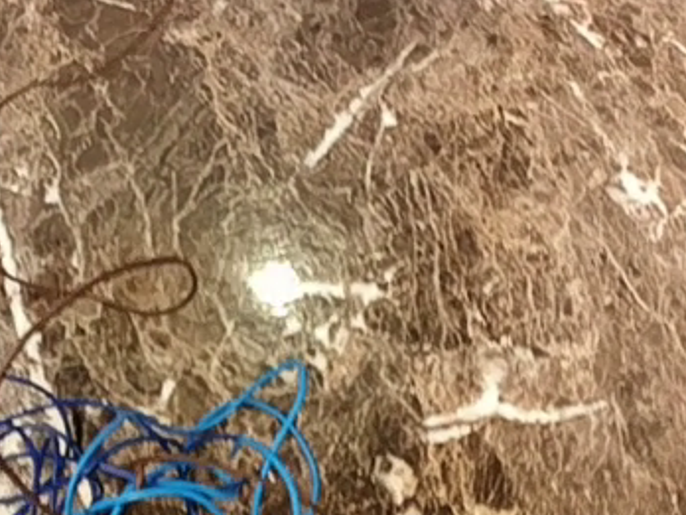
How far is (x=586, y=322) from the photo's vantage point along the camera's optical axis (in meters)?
0.244

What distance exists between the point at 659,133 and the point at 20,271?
0.281 metres

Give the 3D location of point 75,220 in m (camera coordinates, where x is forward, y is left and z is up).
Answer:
(0.244, 0.101, 0.015)

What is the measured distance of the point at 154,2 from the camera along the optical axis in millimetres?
298

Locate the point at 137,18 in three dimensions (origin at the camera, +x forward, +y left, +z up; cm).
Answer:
(29.3, 9.3, 11.3)

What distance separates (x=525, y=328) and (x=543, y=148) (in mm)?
82

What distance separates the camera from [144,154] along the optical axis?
0.259m

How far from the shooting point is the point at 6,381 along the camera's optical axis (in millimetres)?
213

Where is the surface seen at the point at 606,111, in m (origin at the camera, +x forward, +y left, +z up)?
(0.291, -0.122, 0.067)

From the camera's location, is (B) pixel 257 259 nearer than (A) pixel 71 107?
Yes

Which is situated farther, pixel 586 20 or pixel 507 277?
pixel 586 20

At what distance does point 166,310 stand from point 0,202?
0.280 feet

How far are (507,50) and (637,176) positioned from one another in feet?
0.270

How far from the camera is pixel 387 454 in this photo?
0.216 meters

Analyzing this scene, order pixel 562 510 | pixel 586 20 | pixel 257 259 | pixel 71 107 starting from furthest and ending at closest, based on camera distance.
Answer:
pixel 586 20 → pixel 71 107 → pixel 257 259 → pixel 562 510

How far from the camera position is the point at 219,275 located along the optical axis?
0.783ft

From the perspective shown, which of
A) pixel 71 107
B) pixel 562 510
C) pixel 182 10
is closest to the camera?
pixel 562 510

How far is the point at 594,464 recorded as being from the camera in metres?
0.221

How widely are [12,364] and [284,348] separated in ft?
0.319

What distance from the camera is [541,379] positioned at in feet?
0.764

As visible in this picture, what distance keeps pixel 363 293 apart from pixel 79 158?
12.5cm

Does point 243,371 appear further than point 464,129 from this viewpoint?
No

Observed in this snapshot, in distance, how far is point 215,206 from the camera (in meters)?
0.251
